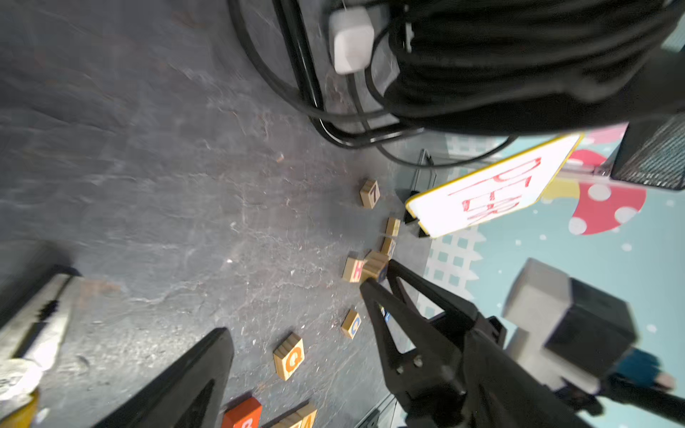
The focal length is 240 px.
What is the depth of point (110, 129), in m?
0.119
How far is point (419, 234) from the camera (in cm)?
65.0
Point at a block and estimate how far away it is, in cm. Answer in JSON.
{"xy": [289, 355], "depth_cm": 24.7}
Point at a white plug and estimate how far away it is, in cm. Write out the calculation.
Position in the image: (350, 29)
Endpoints: (329, 41), (373, 39)
Size in the image = sqrt((373 - 329)^2 + (41 - 39)^2) = 44 px
True size ≈ 3.9 cm
Depth = focal length * true size / size in the image = 240 * 3.9 / 44 = 21.3 cm
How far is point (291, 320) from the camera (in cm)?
26.4
